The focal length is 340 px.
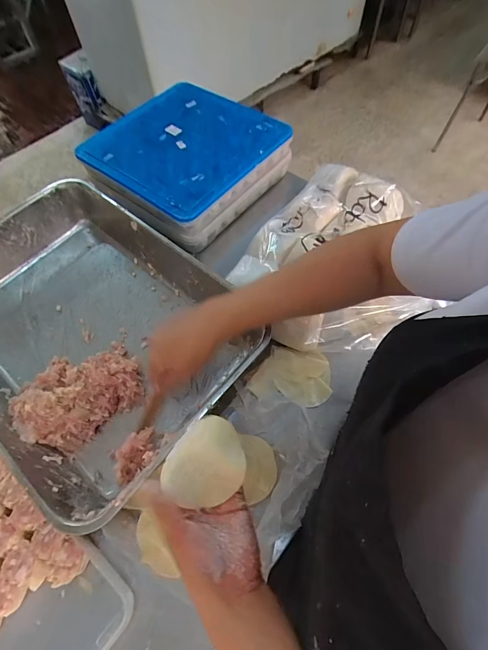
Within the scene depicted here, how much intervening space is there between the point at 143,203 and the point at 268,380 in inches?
14.25

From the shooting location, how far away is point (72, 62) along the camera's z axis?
1.965m

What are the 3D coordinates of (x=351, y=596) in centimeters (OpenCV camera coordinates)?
(5.4, 13.7, 17.2)

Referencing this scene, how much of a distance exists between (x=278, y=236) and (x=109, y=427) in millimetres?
359

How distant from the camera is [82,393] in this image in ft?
1.467

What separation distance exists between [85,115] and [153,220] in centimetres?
221.4

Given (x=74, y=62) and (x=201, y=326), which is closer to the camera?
(x=201, y=326)

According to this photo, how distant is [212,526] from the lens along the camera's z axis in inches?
12.55

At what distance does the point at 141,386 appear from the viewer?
1.565 feet

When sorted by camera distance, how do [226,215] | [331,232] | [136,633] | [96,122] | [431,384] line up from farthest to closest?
1. [96,122]
2. [226,215]
3. [331,232]
4. [136,633]
5. [431,384]

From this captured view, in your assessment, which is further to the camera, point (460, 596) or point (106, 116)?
point (106, 116)

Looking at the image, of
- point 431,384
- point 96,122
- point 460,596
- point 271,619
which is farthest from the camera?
point 96,122

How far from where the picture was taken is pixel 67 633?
441mm

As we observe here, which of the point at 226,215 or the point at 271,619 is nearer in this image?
the point at 271,619

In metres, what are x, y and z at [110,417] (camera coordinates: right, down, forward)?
(-0.183, 0.127, 0.466)

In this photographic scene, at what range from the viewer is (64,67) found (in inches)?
79.43

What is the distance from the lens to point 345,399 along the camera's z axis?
47.6cm

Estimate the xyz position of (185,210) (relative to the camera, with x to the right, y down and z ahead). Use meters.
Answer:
(-0.093, -0.182, 0.540)

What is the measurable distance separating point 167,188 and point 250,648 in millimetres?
581

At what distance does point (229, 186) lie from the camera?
57.8 cm

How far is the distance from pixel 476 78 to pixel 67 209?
223.6 centimetres

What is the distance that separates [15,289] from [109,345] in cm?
22.9

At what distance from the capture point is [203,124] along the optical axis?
0.659 metres
